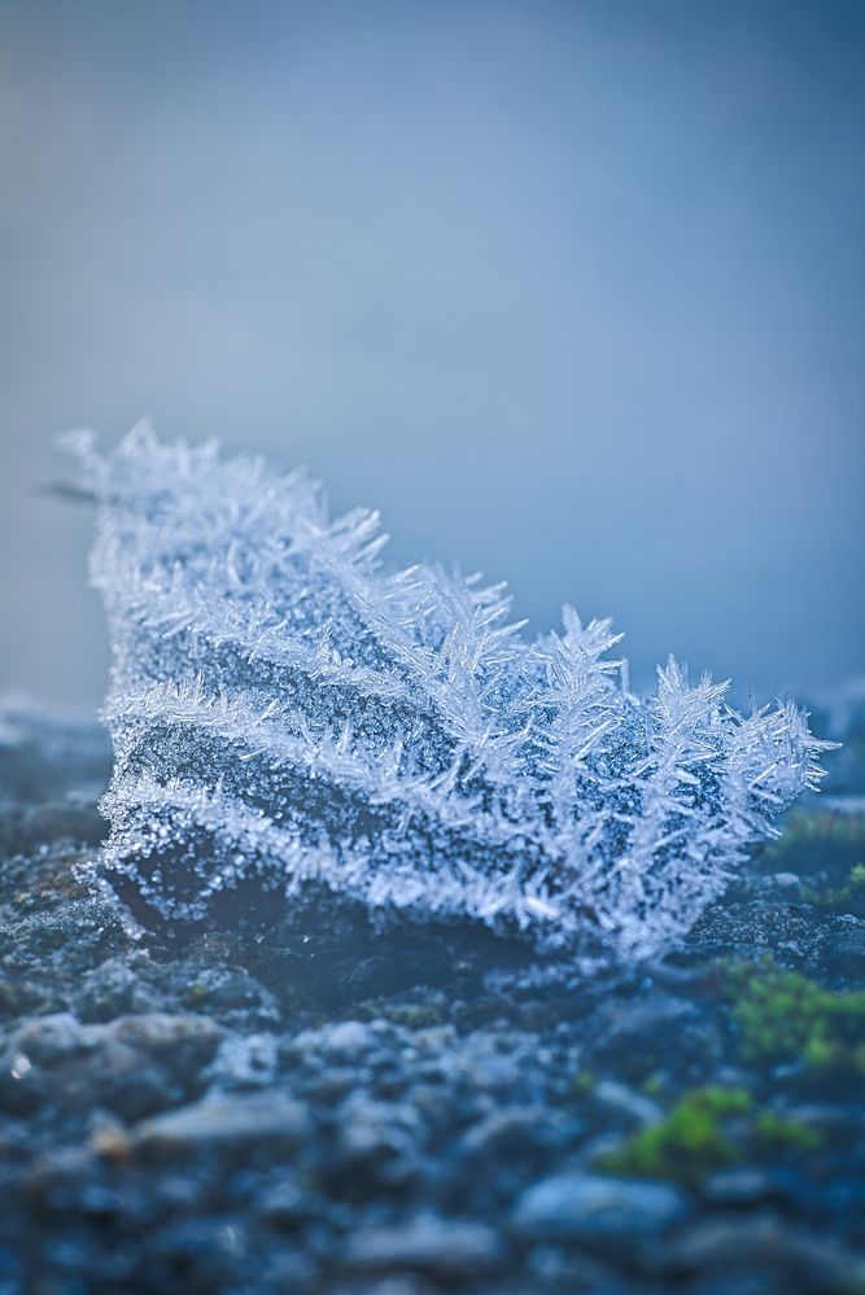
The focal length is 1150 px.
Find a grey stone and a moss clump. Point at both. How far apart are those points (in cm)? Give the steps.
Grey stone: at (226, 1125), depth ≈ 7.3 cm
Moss clump: at (684, 1138), depth ≈ 7.0 cm
Offset across the image ≈ 2.9 cm
Depth offset = 7.3 - 7.0 = 0.3 cm
Distance = sqrt(offset across the image^2 + depth offset^2) = sqrt(2.9^2 + 0.3^2) = 2.9 cm
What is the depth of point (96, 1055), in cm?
8.1
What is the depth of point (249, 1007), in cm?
9.0
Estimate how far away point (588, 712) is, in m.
0.097
